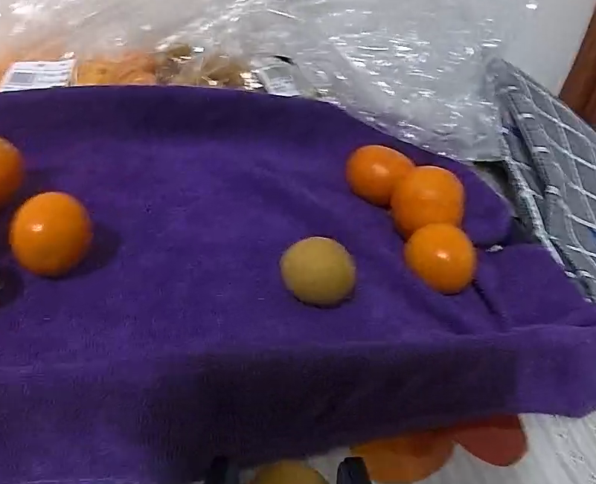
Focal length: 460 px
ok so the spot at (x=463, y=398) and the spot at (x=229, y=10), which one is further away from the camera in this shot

The spot at (x=229, y=10).

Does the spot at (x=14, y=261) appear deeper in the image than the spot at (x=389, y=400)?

Yes.

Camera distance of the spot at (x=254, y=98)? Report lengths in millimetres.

277 millimeters.

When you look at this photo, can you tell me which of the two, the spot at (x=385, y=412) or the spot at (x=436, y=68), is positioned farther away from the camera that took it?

The spot at (x=436, y=68).

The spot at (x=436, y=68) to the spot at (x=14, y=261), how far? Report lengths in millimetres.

301 millimeters.

